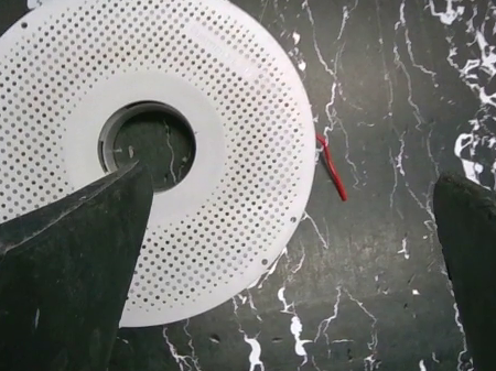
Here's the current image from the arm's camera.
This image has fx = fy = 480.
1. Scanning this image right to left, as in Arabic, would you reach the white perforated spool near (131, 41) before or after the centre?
after
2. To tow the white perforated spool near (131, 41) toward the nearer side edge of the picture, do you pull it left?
yes
